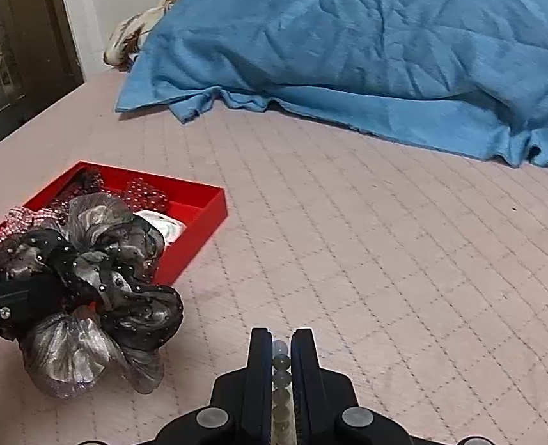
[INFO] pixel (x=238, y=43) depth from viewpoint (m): 0.62
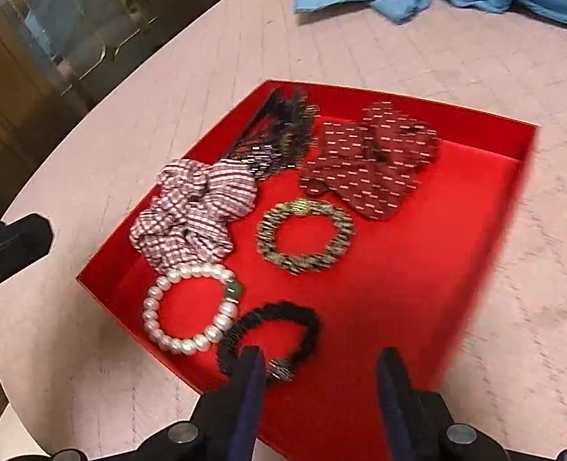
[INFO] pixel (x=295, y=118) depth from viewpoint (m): 0.29
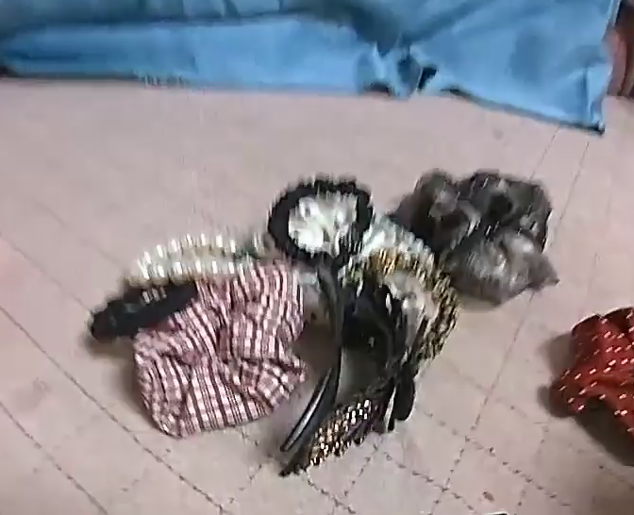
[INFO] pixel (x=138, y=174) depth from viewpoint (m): 0.37
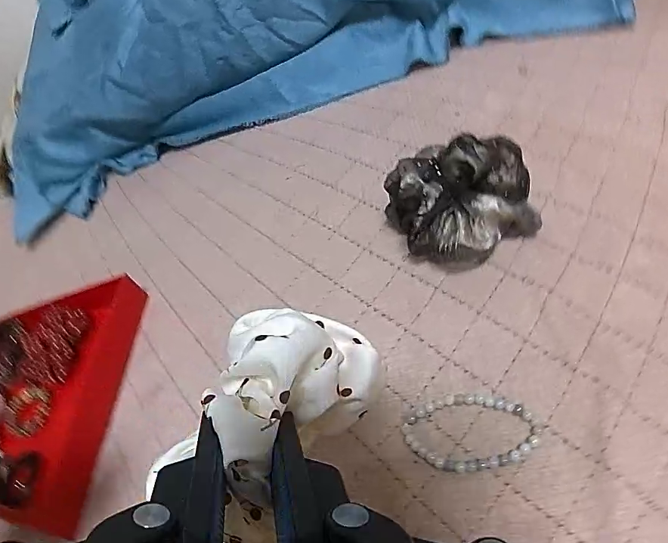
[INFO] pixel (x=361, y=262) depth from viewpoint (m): 0.33
